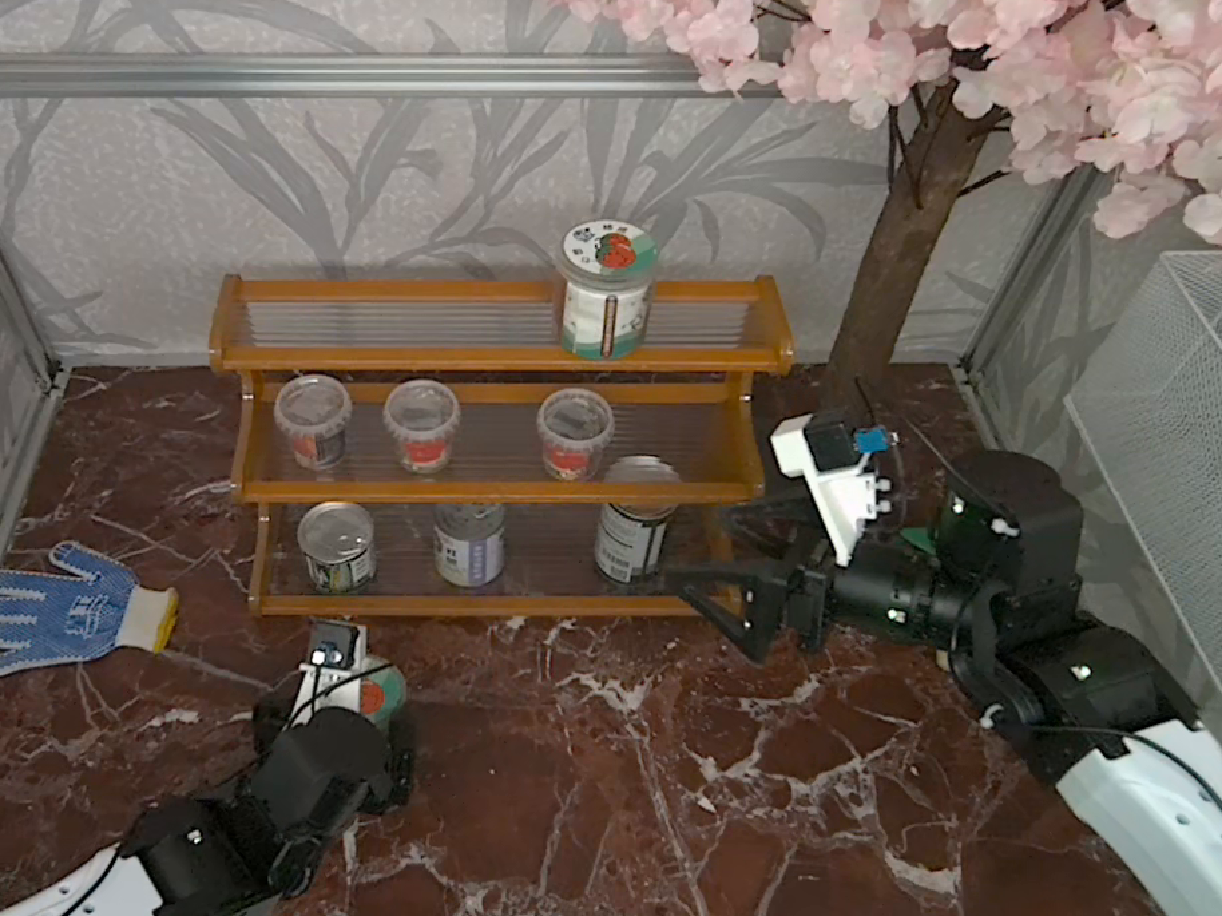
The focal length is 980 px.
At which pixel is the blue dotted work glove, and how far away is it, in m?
(22, 622), 0.993 m
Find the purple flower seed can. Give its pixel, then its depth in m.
(471, 543), 0.957 m
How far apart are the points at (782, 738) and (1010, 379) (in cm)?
59.7
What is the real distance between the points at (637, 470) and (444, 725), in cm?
30.4
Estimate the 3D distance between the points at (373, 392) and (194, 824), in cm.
42.3
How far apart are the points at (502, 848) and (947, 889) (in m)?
0.38
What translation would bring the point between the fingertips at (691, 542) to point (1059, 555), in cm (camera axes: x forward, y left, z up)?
-15.6, -16.3, 0.8
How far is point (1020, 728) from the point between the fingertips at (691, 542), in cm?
23.2
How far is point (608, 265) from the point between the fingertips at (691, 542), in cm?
23.6
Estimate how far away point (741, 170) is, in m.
1.08
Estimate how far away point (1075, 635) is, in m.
0.55
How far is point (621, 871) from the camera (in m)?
0.85
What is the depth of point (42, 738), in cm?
92.4
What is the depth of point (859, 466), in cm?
59.8
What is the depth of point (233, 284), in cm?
87.0
